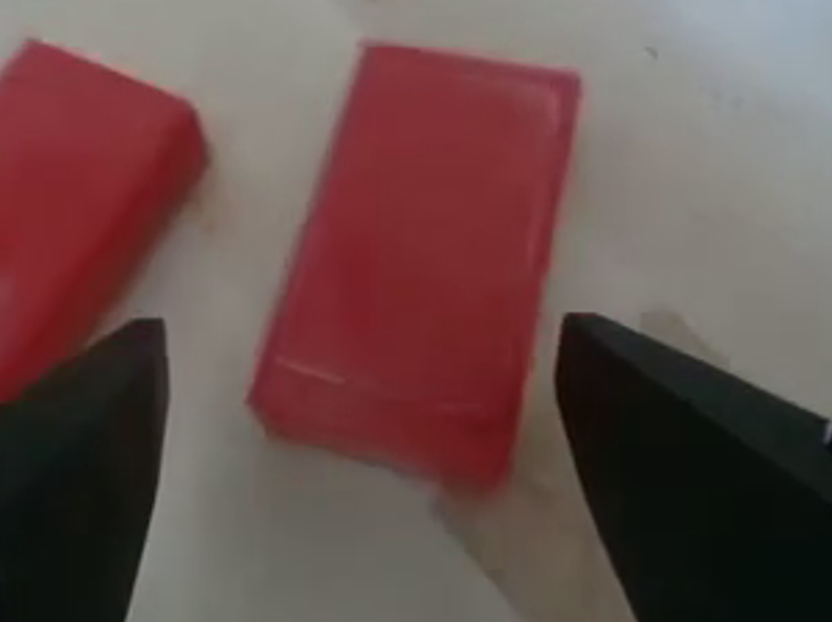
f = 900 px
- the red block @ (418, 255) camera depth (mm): 123
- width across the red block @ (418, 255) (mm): 34
